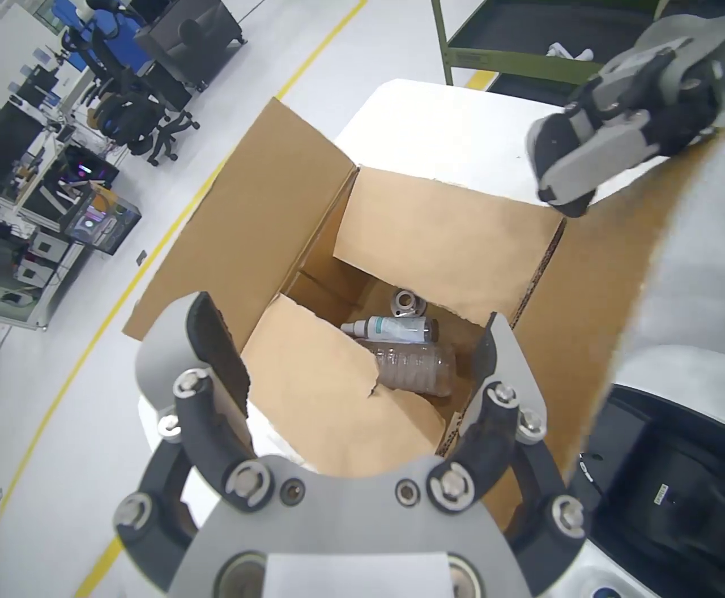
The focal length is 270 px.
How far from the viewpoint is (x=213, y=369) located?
86mm

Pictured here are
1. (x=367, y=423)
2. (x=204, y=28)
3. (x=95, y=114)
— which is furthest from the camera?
(x=204, y=28)

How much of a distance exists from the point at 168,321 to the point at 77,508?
255.0 cm

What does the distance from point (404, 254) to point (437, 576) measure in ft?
0.903

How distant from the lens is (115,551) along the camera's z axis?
127.5 cm

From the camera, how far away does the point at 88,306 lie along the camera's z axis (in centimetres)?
222.1

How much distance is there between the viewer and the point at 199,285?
0.290 meters

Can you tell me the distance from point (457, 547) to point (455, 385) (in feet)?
1.074

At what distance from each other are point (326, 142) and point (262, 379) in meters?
0.282

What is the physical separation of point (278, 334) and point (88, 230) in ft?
9.476

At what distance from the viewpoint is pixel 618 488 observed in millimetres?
495

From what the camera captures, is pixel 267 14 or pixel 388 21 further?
pixel 267 14

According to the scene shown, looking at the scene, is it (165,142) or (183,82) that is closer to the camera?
(165,142)

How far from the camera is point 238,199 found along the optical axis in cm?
29.0

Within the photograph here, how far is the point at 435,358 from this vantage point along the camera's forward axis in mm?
345

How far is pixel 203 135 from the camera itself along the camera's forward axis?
7.632ft

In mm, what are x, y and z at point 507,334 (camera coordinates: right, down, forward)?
(60, 13, 103)

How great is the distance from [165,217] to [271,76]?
4.796 ft

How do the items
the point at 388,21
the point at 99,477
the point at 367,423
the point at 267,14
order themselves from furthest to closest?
the point at 267,14 > the point at 388,21 > the point at 99,477 > the point at 367,423

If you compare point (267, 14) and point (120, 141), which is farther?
point (267, 14)

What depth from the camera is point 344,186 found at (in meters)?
0.334

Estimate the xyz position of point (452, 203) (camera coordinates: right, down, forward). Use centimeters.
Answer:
(10.0, -9.9, 27.0)

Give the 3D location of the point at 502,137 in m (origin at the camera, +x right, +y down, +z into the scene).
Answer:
(0.254, -0.281, 0.446)
